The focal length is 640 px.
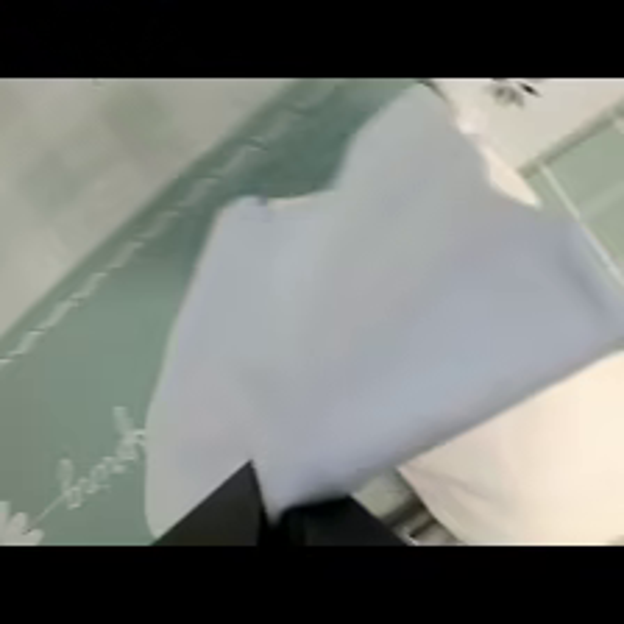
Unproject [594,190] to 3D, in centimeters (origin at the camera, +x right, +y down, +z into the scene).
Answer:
(22.6, -10.9, 44.7)

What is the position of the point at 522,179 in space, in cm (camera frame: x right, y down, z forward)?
(17.8, -11.8, 45.2)

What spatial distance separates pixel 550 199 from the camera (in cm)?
45.3

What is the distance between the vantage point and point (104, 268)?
0.513 m

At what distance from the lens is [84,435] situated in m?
0.540

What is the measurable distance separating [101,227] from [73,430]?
0.566ft

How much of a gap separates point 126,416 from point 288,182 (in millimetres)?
231

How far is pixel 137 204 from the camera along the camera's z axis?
501 mm

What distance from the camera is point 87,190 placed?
19.85 inches

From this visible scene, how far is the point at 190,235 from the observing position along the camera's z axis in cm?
49.7

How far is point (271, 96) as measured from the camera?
0.469 metres

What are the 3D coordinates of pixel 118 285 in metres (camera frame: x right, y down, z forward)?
(-0.123, -0.049, 0.514)

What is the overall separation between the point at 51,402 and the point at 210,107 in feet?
0.897

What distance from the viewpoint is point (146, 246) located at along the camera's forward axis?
0.505 meters

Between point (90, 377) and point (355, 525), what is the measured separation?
16.73 inches

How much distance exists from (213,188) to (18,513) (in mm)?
329

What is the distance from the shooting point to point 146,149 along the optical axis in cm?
49.2

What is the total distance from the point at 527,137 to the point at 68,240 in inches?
13.91
